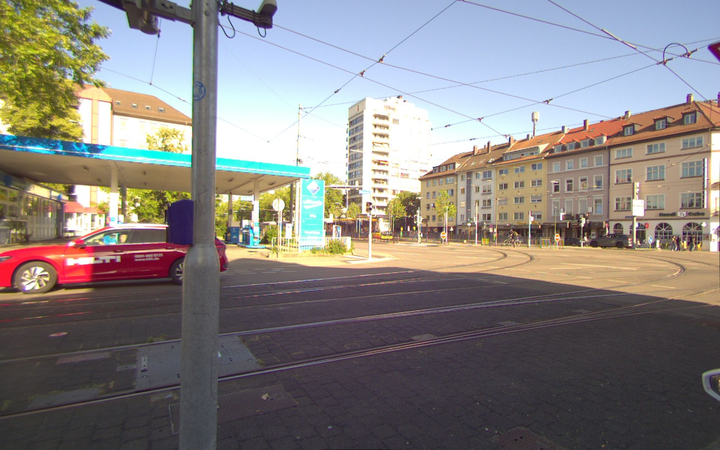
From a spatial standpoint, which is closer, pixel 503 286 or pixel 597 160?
pixel 503 286

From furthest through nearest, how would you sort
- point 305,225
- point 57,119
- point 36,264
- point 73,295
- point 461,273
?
point 57,119
point 305,225
point 461,273
point 36,264
point 73,295

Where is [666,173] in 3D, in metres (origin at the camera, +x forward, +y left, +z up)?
(48.64, -39.98, 6.82)

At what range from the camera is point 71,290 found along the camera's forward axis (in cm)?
770

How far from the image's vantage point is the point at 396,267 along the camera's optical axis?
13082mm

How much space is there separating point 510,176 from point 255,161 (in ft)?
191

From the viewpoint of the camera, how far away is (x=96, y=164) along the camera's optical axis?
2200 centimetres

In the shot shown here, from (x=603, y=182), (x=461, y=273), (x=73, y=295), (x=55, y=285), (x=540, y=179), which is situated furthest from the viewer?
(x=540, y=179)

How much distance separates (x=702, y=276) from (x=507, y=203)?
60702 mm

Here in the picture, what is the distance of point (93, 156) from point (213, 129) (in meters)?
22.2

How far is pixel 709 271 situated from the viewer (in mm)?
13170

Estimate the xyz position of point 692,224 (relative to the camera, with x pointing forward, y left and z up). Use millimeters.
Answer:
(50188, -44776, 468)

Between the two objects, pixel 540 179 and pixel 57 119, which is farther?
pixel 540 179

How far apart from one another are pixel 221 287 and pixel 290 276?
215 cm

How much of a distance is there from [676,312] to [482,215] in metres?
72.5

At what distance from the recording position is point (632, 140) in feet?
171

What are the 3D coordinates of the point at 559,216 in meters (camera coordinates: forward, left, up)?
(60.58, -32.33, 1.79)

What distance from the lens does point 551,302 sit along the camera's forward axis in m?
7.11

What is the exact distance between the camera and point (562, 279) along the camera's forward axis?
10395 millimetres

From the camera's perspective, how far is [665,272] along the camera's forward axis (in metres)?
12.6

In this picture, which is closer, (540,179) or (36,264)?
(36,264)

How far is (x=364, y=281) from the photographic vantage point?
9.48 metres

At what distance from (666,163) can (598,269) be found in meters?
48.0
